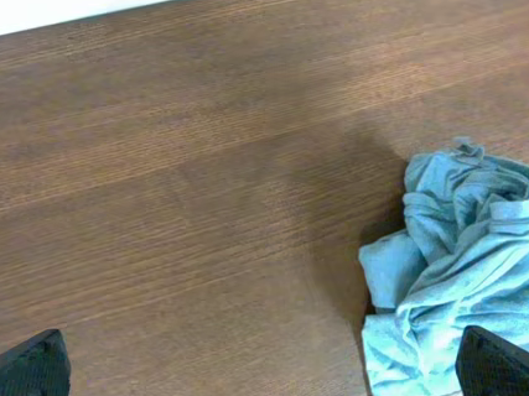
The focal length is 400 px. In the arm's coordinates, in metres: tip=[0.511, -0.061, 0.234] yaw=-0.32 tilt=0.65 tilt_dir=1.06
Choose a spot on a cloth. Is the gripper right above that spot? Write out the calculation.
Cloth: at (486, 264)
Spot straight below the gripper: (222, 300)
Gap right in the image ≈ 0.179 m
Gap up in the image ≈ 0.030 m
Image right, in the arm's axes = (cos(yaw), sin(yaw)) = (cos(-0.32), sin(-0.32)) = (0.949, -0.315)
Image up, in the arm's axes = (-sin(yaw), cos(yaw)) = (0.315, 0.949)
Move = gap right × image right + gap up × image up = 0.179 × (0.949, -0.315) + 0.030 × (0.315, 0.949) = (0.179, -0.028) m
Target = tip + move = (0.511, -0.061) + (0.179, -0.028) = (0.690, -0.089) m
Length of the move = √(0.179² + (-0.028)²) = 0.181 m
Lined up (within 0.02 m)? 0.181 ≥ 0.02, so no
